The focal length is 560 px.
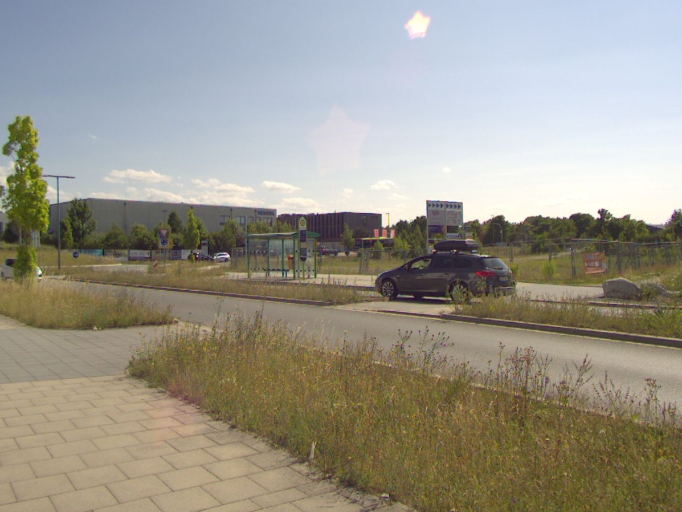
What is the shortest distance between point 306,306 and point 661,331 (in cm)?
804

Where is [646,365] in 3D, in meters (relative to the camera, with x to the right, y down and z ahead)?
(3.96, 1.38, 7.81)

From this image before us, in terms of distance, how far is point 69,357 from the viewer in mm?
7972

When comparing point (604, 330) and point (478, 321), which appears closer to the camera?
point (604, 330)

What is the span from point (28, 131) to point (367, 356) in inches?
637

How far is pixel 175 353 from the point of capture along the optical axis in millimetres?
6971

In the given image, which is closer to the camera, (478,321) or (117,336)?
(117,336)

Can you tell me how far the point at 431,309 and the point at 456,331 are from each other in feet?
8.92

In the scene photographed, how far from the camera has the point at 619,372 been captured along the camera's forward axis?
7535mm

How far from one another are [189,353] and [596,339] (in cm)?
661

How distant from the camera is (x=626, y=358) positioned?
827 cm

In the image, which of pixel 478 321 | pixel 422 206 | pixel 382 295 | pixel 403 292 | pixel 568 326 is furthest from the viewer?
pixel 422 206

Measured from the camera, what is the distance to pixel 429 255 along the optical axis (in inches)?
764

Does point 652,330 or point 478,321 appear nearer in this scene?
point 652,330

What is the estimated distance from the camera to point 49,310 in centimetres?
1171

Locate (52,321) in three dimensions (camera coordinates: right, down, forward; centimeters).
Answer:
(-625, 137, 1155)

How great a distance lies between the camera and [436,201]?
22984 millimetres

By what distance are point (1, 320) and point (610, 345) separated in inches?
482

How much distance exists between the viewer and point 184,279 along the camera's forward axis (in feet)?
76.4

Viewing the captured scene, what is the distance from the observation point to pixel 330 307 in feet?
48.6

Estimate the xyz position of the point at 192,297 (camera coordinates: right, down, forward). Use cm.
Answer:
(-486, 133, 1797)

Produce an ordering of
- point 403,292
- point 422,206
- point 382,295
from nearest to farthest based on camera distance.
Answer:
point 382,295
point 403,292
point 422,206

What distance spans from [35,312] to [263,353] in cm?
734
